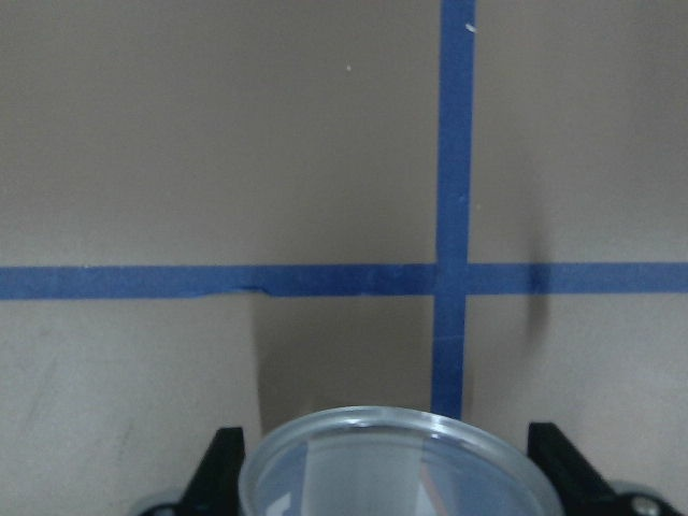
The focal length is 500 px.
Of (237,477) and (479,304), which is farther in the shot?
(479,304)

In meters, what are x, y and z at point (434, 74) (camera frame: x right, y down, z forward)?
(0.026, -0.053, 0.145)

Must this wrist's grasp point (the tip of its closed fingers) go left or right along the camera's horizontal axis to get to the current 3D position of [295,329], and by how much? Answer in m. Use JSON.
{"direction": "left", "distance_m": 0.028}

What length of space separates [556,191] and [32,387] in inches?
6.72

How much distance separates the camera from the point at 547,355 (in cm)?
16.1

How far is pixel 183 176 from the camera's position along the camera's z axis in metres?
0.14

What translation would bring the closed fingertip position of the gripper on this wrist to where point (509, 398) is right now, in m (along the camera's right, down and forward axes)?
(0.041, -0.012, 0.003)

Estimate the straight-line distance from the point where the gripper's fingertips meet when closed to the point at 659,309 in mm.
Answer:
99

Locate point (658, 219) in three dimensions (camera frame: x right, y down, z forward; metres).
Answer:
(0.098, -0.012, 0.156)

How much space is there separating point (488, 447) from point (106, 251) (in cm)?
12.6

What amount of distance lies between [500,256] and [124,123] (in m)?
0.12

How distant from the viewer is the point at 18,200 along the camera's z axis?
0.469 feet

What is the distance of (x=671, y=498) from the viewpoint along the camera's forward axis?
0.568ft

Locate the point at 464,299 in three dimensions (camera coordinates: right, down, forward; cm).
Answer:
(3.7, 1.3, 15.7)

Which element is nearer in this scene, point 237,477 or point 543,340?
point 237,477

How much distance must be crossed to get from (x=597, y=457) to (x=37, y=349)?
0.18 metres

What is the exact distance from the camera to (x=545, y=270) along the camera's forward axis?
0.16m

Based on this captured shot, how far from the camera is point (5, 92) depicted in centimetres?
13.8

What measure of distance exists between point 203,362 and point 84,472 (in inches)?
2.08

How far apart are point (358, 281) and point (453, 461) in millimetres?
59

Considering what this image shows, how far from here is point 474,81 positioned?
14.6cm

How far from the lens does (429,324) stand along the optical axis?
0.16 meters

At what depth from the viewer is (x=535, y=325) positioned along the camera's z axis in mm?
159
